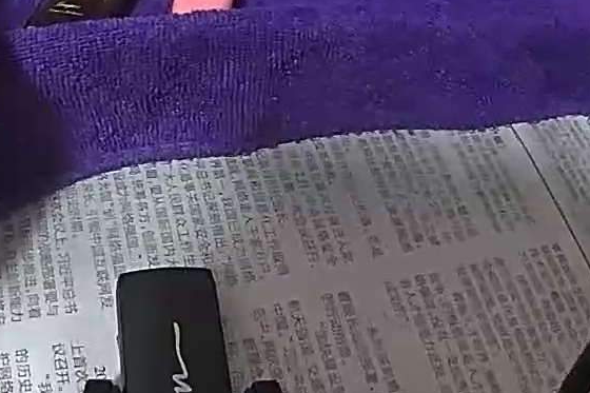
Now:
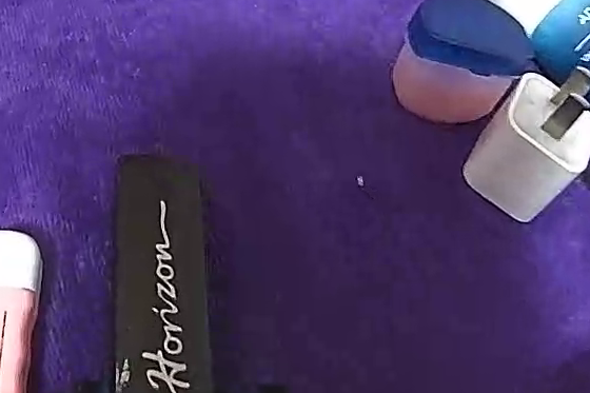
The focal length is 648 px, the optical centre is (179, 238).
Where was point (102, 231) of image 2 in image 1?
out of view
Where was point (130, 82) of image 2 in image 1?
out of view
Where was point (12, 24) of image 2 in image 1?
out of view
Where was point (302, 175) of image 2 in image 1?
out of view
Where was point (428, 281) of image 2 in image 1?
out of view
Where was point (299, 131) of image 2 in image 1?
out of view
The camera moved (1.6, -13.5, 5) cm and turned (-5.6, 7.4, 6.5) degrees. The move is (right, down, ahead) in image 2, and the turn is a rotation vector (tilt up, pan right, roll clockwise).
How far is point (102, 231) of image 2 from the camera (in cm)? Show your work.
Match in image 1: out of view, so can't triangulate
Depth ≈ 15.4 cm
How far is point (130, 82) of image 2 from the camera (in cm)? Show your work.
Match in image 1: out of view, so can't triangulate
Depth ≈ 17.5 cm
